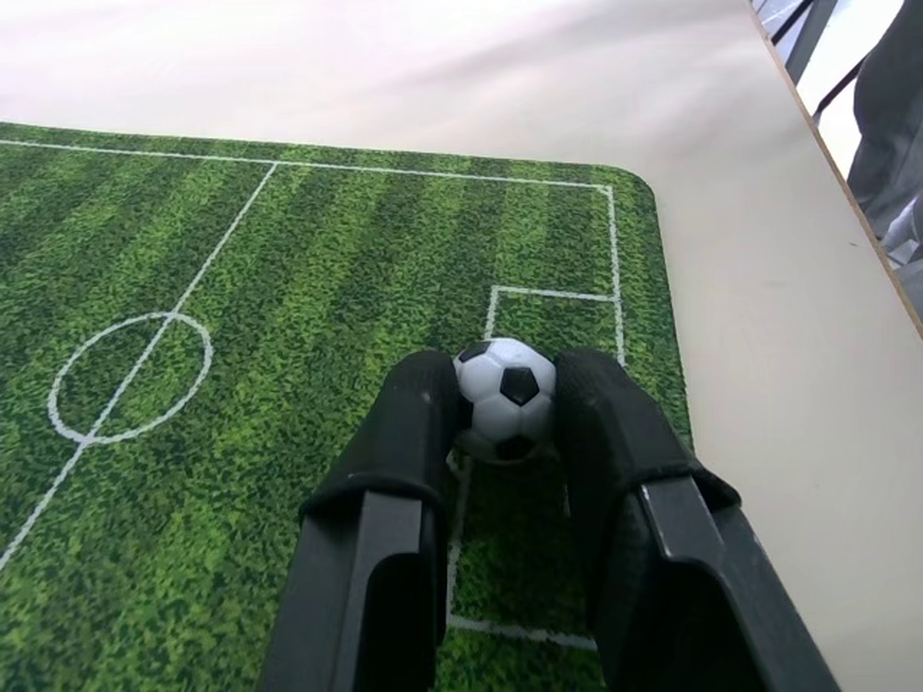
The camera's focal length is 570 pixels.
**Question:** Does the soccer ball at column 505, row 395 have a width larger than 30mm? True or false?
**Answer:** False

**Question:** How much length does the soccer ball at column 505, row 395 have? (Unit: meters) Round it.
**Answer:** 0.02m

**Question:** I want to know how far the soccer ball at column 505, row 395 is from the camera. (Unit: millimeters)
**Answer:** 92mm

